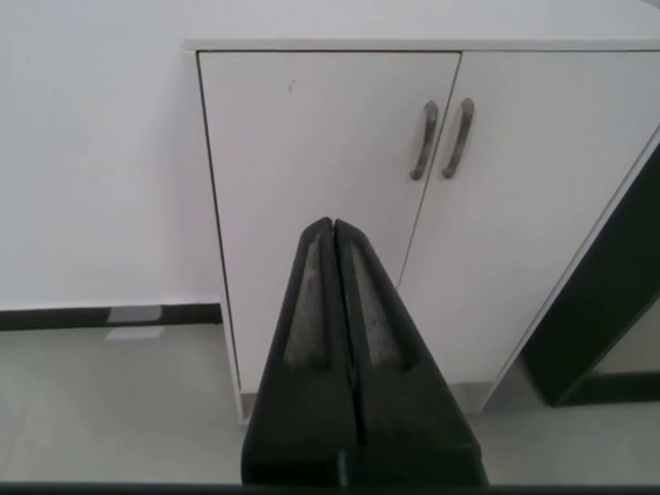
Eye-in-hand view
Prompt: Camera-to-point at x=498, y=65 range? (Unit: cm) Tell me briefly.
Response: Its depth is about 42.4 centimeters.

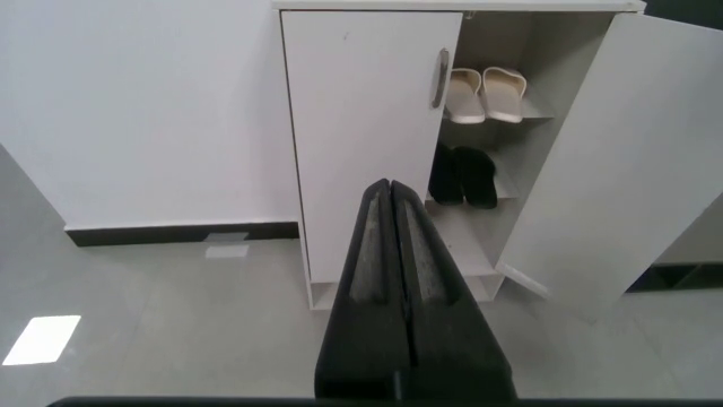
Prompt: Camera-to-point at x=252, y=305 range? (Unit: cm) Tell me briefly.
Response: Its depth is about 93.2 centimeters.

